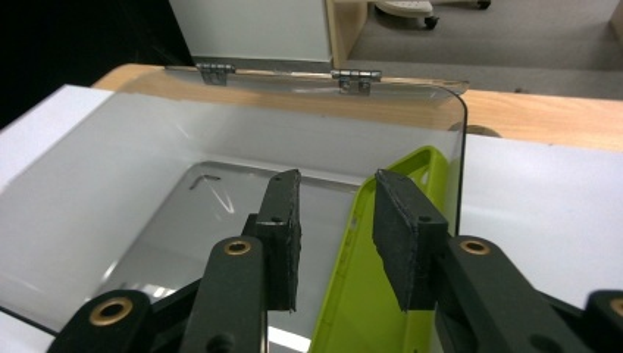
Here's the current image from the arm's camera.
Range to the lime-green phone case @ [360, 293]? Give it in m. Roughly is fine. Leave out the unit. 0.19
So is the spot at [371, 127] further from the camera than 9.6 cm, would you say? Yes
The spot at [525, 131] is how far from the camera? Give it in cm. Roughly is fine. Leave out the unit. 30
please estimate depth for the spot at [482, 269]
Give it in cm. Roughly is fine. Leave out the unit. 6
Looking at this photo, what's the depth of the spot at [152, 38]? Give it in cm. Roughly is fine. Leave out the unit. 131
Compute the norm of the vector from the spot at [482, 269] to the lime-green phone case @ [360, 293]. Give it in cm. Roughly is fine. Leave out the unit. 14
